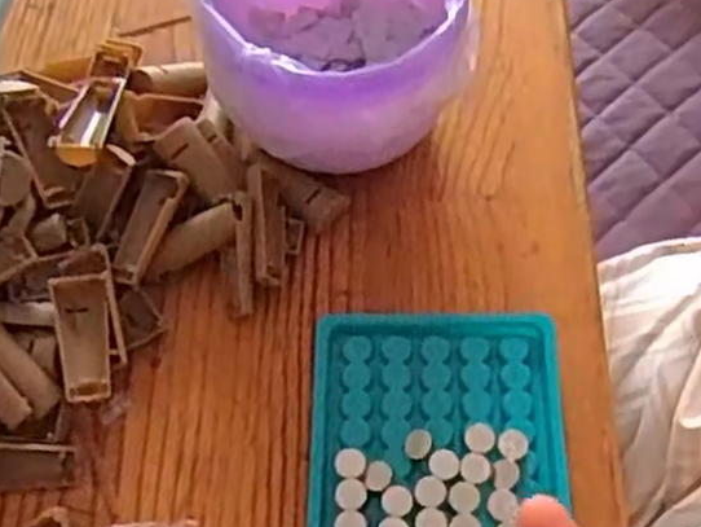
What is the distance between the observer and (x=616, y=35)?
600 millimetres

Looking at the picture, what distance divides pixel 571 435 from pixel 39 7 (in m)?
0.328

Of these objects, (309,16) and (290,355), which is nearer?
(290,355)

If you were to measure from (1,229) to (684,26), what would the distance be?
1.370ft

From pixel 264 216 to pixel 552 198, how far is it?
0.419 ft

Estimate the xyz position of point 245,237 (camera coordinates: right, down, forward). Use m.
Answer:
(-0.042, -0.011, 0.390)

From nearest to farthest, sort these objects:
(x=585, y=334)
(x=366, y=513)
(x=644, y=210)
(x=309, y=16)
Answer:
(x=366, y=513), (x=585, y=334), (x=309, y=16), (x=644, y=210)

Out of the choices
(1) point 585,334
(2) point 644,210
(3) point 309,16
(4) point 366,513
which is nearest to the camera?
(4) point 366,513

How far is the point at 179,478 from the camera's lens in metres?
0.370

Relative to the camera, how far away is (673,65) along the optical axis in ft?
1.884

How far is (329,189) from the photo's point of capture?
1.383 ft

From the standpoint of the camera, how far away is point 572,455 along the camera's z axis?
37.7 centimetres

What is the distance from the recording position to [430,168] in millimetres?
433

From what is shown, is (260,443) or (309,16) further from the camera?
(309,16)

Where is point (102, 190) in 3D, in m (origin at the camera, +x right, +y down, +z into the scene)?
(-0.103, -0.030, 0.406)

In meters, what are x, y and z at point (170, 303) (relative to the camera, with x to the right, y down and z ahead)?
(-0.074, 0.016, 0.404)

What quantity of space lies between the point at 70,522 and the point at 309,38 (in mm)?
231

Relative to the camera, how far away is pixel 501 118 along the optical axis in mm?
452

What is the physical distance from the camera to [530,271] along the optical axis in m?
0.409

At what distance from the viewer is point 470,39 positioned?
1.281 ft

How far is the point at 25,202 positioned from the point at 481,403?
0.198 metres

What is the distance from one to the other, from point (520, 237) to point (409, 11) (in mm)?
113

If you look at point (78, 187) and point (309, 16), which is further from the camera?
point (309, 16)
